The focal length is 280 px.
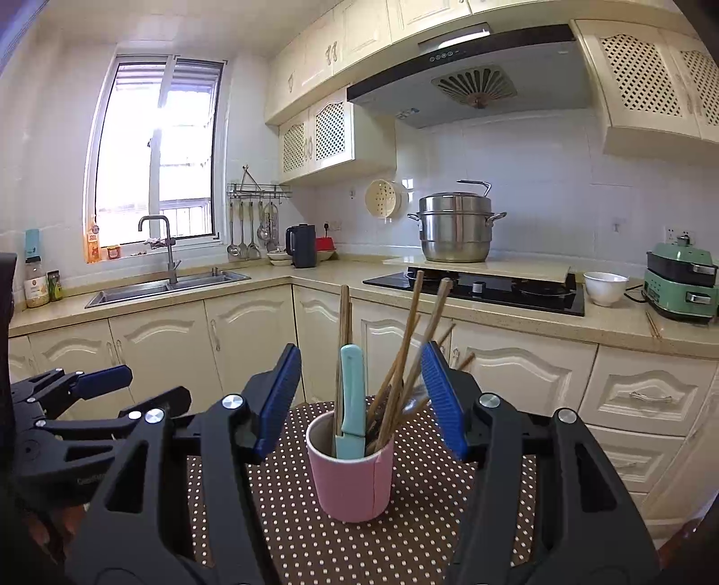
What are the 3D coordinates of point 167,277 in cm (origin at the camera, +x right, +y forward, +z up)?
(-108.8, 128.8, 1.6)

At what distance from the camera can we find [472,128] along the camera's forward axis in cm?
112.8

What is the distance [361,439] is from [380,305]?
694 mm

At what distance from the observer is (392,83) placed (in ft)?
2.644

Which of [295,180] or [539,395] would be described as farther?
[295,180]

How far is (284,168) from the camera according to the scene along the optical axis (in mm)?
1741

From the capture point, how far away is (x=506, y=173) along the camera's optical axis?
107.3cm

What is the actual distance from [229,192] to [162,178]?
480mm

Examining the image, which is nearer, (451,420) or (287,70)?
(451,420)

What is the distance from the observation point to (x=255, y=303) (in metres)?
1.189

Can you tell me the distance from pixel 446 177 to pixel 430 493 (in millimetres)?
1331

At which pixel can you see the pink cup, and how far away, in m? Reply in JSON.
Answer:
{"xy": [349, 473], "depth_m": 0.190}

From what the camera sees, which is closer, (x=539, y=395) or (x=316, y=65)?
(x=539, y=395)

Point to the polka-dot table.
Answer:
(427, 531)

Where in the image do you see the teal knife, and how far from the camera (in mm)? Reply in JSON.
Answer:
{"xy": [352, 396], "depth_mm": 230}

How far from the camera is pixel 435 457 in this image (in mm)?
296

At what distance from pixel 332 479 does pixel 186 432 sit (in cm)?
17.5

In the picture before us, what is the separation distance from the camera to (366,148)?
131.7 cm

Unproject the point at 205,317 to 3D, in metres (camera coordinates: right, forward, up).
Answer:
(-0.646, 1.019, -0.156)

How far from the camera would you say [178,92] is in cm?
126.2
